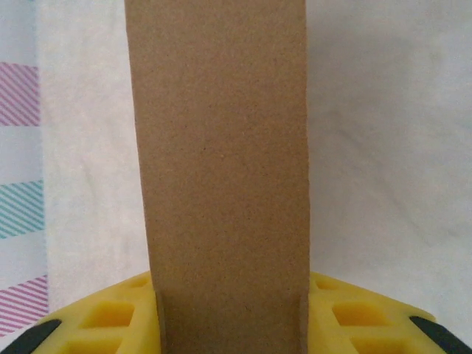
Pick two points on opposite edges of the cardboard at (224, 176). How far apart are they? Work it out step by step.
Actual span ≈ 4.0 cm
Edges: (142, 178), (307, 175)
Span in pixels = sqrt((307 - 142)^2 + (178 - 175)^2) = 165 px
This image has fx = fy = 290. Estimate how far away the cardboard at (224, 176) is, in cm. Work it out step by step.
Distance = focal length * actual span / span in pixels = 290 * 4.0 / 165 = 7.0 cm
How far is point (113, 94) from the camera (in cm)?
30.4
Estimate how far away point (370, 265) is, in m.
0.17
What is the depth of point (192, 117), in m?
0.07
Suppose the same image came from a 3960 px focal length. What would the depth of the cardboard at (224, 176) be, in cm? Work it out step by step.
Distance = focal length * actual span / span in pixels = 3960 * 4.0 / 165 = 96.0 cm
